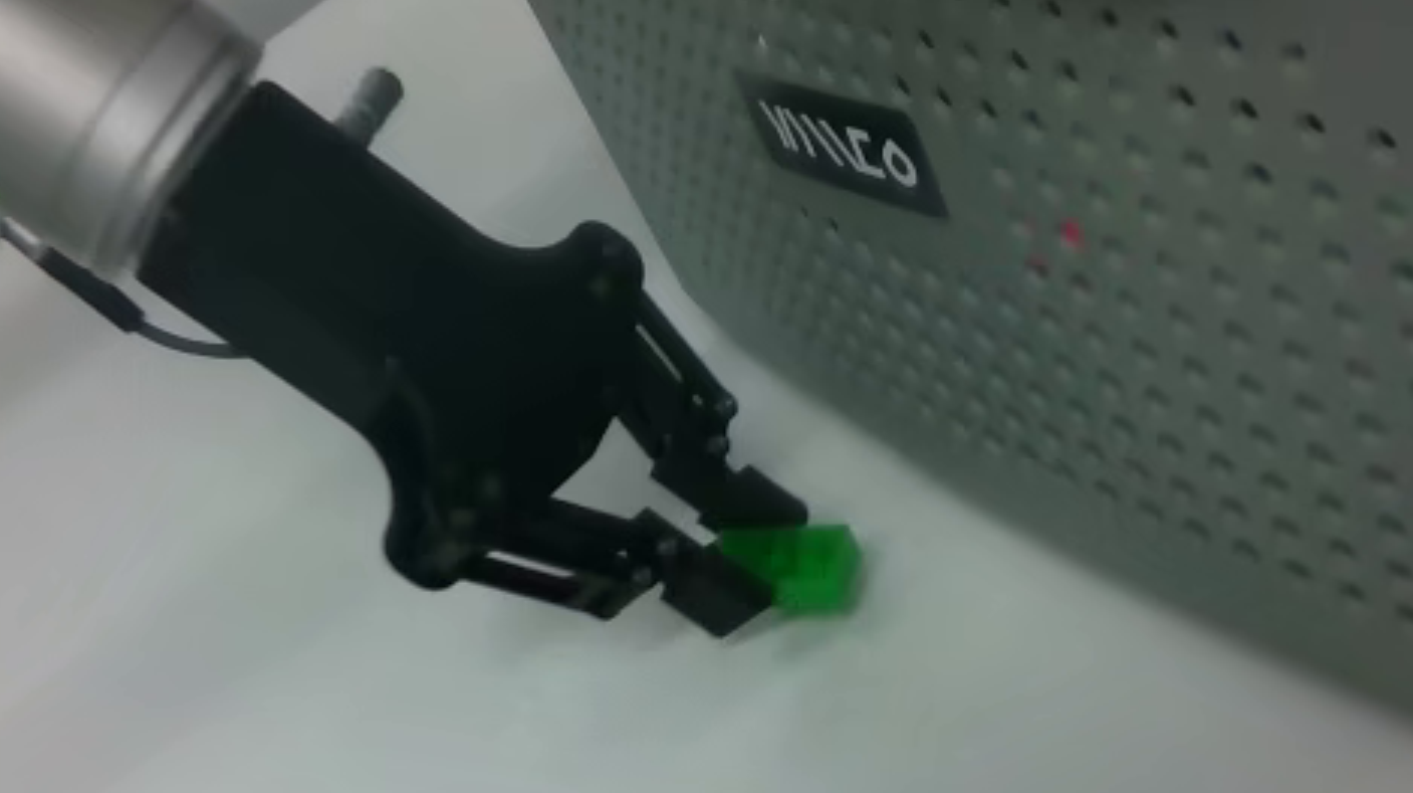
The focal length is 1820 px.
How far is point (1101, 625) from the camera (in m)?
0.352
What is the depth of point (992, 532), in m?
0.381
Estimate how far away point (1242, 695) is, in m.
0.327
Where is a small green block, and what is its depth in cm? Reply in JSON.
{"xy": [808, 565], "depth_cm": 38.5}
